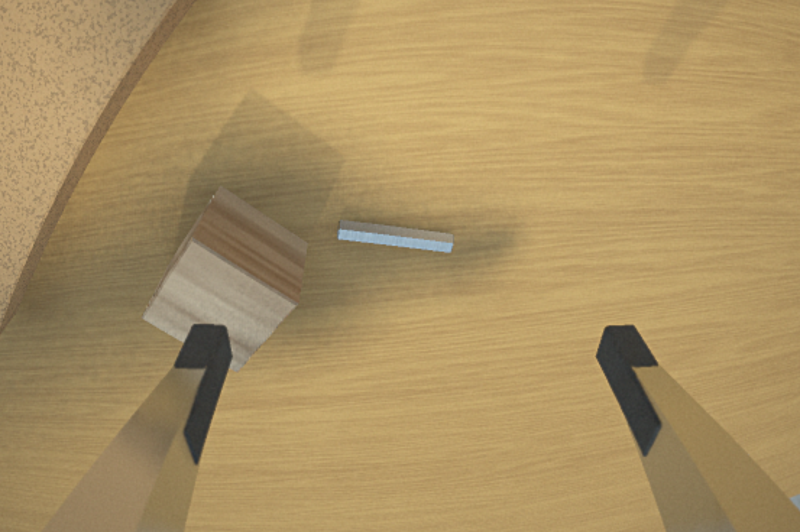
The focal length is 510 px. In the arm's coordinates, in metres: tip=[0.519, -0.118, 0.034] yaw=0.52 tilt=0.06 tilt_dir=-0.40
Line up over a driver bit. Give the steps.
Driver bit: at (395, 236)
Spot straight below the gripper: (400, 221)
Error right in the image ≈ -0.002 m
Error up in the image ≈ -0.002 m
Image right, in the arm's axes = (cos(yaw), sin(yaw)) = (cos(0.52), sin(0.52)) = (0.868, 0.497)
Image up, in the arm's axes = (-sin(yaw), cos(yaw)) = (-0.497, 0.868)
Move = error right · image right + error up · image up = -0.002 · (0.868, 0.497) + (-0.002) · (-0.497, 0.868) = (-0.001, -0.003) m
Target = tip + move = (0.519, -0.118) + (-0.001, -0.003) = (0.518, -0.121) m
Length of the move = √((-0.001)² + (-0.003)²) = 0.003 m
Lined up before the move (within 0.02 m)? 0.003 < 0.02, so yes
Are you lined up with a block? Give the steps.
Block: at (230, 276)
Spot straight below the gripper: (400, 221)
Error right in the image ≈ -0.047 m
Error up in the image ≈ 0.003 m
Image right, in the arm's axes = (cos(yaw), sin(yaw)) = (cos(0.52), sin(0.52)) = (0.868, 0.497)
Image up, in the arm's axes = (-sin(yaw), cos(yaw)) = (-0.497, 0.868)
Move = error right · image right + error up · image up = -0.047 · (0.868, 0.497) + 0.003 · (-0.497, 0.868) = (-0.042, -0.021) m
Target = tip + move = (0.519, -0.118) + (-0.042, -0.021) = (0.477, -0.139) m
Length of the move = √((-0.042)² + (-0.021)²) = 0.047 m
Lined up (within 0.02 m)? 0.047 ≥ 0.02, so no
